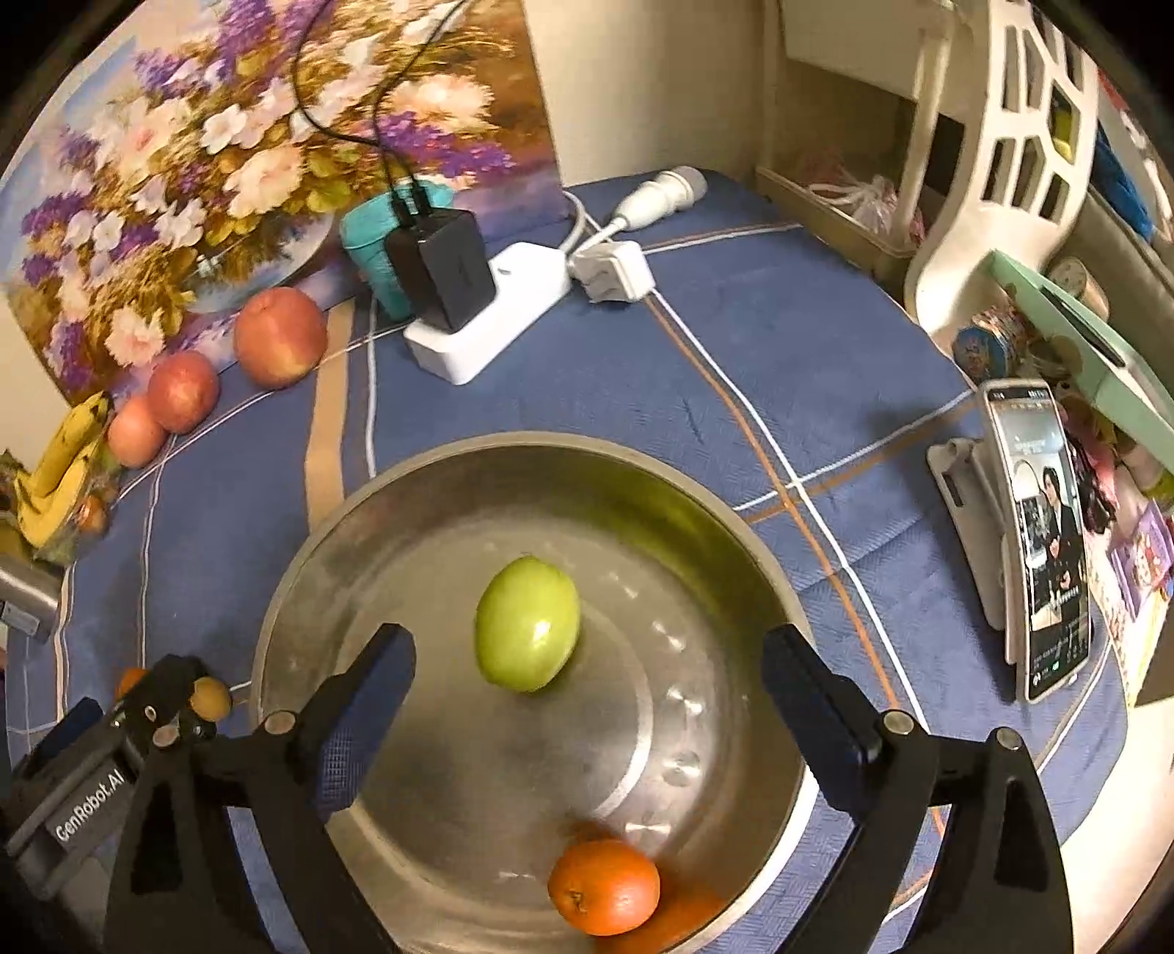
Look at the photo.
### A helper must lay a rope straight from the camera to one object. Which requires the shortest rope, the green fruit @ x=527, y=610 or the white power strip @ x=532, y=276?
the green fruit

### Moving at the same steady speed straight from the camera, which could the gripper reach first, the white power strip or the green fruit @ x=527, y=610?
the green fruit

